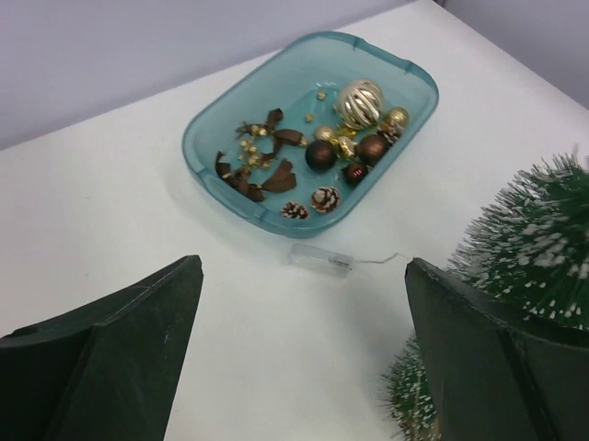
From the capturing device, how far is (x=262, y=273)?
0.47 m

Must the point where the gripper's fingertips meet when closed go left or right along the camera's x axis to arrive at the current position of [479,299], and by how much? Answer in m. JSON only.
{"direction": "right", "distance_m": 0.048}

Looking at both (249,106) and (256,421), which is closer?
(256,421)

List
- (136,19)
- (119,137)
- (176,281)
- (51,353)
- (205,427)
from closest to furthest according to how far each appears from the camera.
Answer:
1. (51,353)
2. (176,281)
3. (205,427)
4. (136,19)
5. (119,137)

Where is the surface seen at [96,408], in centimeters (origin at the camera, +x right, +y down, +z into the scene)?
(-4.3, 4.0, 7.6)

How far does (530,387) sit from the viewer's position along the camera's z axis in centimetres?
6.7

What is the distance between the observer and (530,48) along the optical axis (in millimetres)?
720

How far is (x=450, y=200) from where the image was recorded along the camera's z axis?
1.741ft

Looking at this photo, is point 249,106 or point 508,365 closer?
point 508,365

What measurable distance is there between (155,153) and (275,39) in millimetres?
331

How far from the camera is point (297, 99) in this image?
2.048 ft

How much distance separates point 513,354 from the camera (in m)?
0.07

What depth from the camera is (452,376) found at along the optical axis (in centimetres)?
10.1

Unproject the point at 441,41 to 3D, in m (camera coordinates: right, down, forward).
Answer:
(0.292, -0.369, 0.733)

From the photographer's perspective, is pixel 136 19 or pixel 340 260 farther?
pixel 136 19

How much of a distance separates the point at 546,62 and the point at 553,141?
0.722ft

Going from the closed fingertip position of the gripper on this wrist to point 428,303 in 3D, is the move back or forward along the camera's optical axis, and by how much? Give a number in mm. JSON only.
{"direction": "back", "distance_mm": 29}

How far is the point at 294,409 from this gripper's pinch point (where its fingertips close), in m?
0.30

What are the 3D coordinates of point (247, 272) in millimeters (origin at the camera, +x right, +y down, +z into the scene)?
(-67, 66, 465)

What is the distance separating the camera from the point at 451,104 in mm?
639

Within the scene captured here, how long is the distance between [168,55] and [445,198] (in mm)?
506

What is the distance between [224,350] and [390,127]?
0.40 meters

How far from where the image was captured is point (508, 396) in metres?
0.07

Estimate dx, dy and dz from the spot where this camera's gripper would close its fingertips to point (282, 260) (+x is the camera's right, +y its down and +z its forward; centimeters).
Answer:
(-2.2, 3.3, 32.6)

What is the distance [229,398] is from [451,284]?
0.35 m

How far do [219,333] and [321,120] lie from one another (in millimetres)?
376

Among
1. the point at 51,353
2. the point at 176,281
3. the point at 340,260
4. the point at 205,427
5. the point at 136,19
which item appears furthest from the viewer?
the point at 136,19
